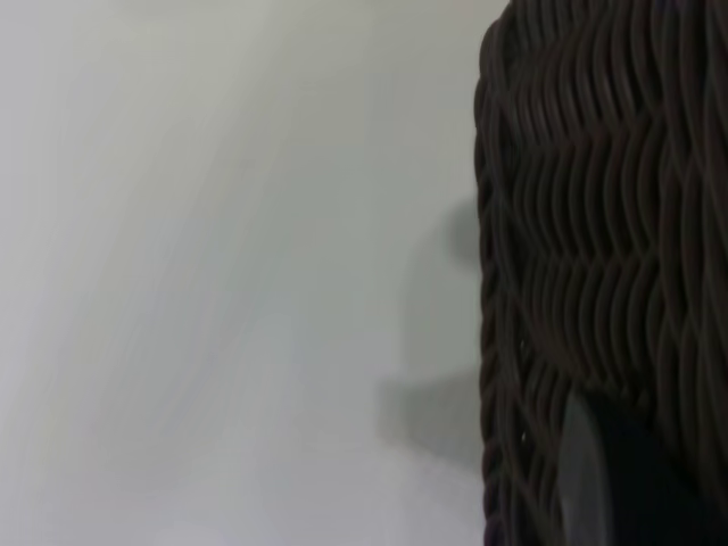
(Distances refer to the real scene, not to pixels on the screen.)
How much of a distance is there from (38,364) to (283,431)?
124mm

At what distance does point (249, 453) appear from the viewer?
30.9 cm

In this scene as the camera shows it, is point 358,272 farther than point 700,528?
Yes

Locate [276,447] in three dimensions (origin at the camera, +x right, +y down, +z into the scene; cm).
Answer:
(-4.2, 7.3, 30.6)

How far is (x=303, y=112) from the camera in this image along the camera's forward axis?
30.0 centimetres

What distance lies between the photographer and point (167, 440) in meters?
0.317

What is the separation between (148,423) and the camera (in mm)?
319

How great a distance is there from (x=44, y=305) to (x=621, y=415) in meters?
0.291

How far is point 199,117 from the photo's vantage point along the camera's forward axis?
0.311 metres

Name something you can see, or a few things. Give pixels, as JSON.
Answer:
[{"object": "dark weave", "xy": [602, 228]}]

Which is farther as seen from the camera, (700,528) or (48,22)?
(48,22)

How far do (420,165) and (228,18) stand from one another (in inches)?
4.26

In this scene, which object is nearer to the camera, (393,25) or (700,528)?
(700,528)

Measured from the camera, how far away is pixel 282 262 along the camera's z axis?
0.997ft

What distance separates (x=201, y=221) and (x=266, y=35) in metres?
0.085

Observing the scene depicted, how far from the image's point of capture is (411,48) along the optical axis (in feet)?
0.945

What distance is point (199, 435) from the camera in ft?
1.030

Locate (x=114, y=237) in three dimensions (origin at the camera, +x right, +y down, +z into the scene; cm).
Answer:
(-11.8, -2.0, 32.2)
